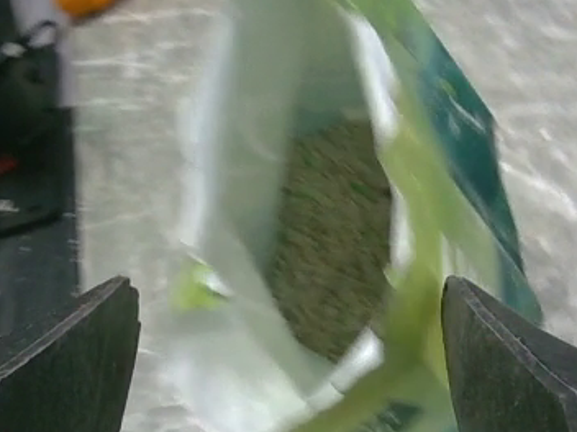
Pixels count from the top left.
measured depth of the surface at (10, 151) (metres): 0.495
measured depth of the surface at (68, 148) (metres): 0.503
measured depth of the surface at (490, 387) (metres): 0.106
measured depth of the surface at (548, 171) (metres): 0.403
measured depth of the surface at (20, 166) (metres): 0.494
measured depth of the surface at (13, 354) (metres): 0.099
